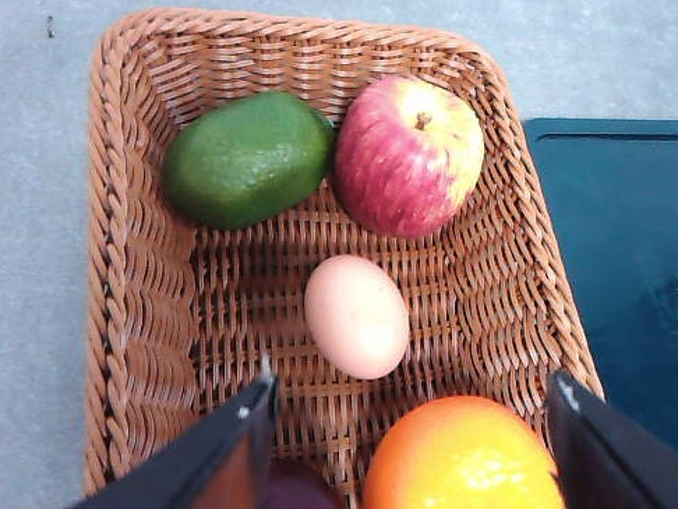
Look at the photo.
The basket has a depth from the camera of 290 mm.
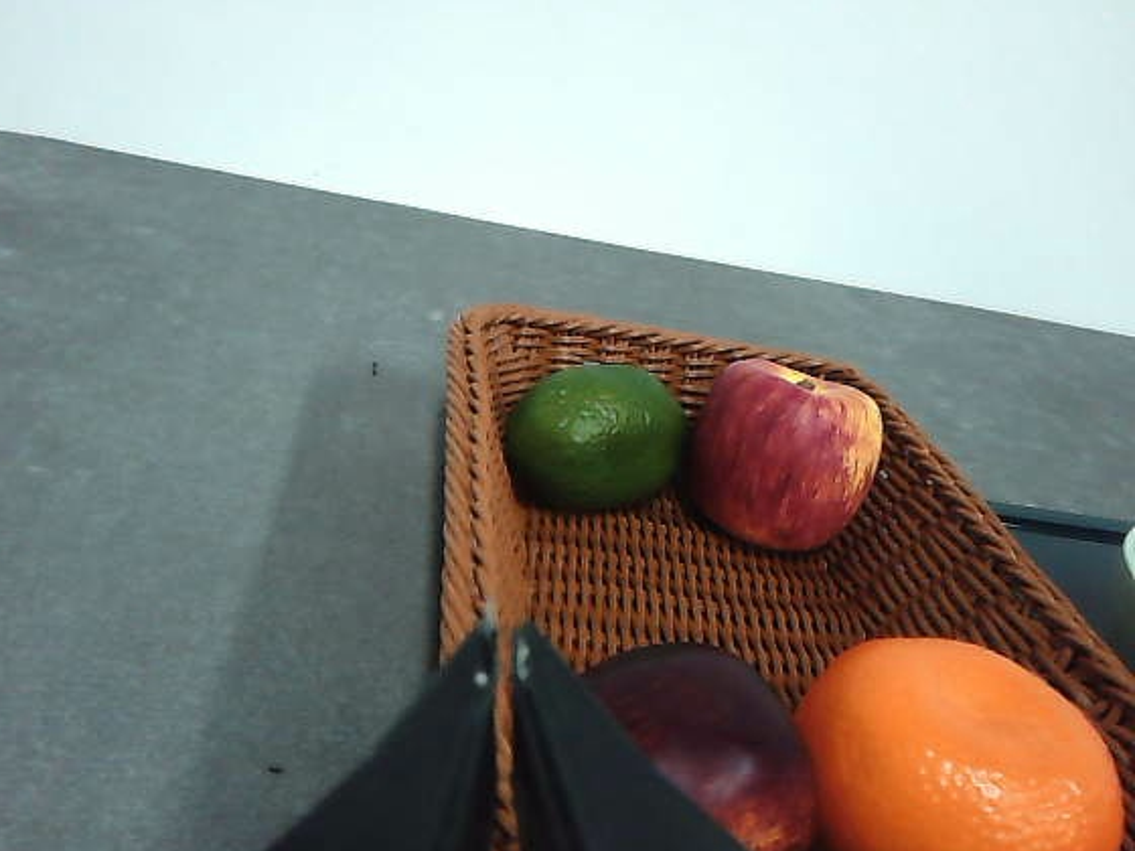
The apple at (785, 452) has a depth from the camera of 340 mm.
